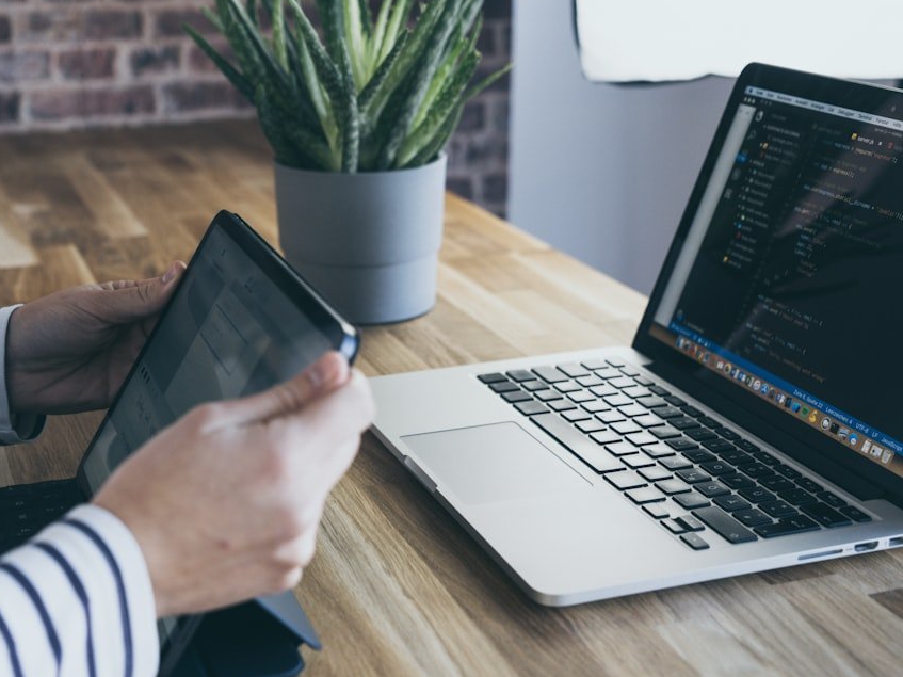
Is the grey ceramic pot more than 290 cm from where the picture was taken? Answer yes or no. No.
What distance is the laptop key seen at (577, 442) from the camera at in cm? Around 104.1 cm.
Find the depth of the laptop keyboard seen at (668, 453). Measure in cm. Around 102.1 cm.
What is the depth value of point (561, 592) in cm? Around 89.9 cm.
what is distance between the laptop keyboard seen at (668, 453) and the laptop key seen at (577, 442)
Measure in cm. Around 5.5 cm.
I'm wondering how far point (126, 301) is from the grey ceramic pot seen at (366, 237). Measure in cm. Around 27.3 cm.
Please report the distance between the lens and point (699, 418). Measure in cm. Around 106.6 cm.
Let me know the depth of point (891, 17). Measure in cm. Around 152.9 cm.
